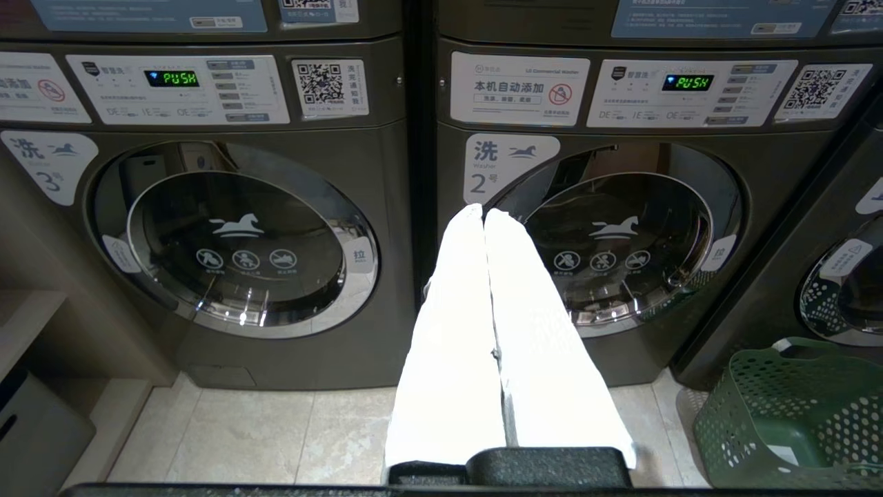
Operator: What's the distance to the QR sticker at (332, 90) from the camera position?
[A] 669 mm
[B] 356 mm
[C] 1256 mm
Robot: [A] 669 mm
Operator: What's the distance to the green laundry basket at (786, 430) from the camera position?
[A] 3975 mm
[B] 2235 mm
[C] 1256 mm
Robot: [C] 1256 mm
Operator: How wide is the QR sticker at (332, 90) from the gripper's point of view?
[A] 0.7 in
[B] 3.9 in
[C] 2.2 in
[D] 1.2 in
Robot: [B] 3.9 in
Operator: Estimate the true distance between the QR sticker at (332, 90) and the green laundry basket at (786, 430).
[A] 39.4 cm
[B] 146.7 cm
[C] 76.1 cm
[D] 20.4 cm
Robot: [B] 146.7 cm
